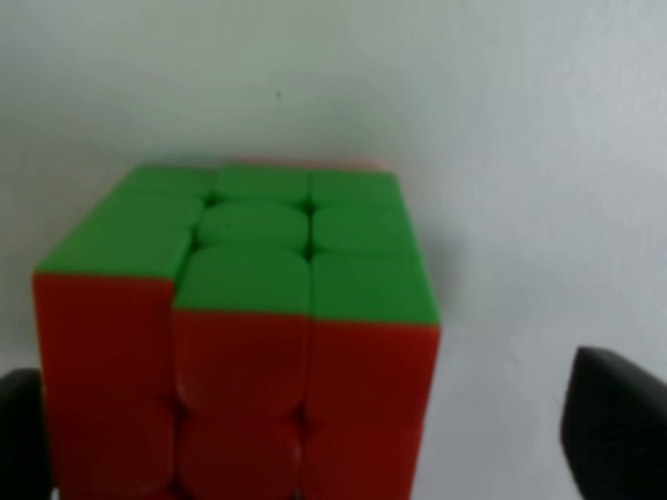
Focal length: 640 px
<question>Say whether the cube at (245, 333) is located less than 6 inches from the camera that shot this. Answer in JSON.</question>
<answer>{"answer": true}</answer>
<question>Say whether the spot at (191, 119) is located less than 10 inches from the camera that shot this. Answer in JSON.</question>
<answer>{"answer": true}</answer>
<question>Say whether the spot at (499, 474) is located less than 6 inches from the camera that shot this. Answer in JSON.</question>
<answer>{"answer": false}</answer>
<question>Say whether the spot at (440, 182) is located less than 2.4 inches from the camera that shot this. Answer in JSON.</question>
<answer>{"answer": false}</answer>
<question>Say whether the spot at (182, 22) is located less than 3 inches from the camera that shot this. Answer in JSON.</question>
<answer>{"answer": false}</answer>
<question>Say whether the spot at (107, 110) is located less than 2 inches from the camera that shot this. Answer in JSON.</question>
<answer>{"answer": false}</answer>
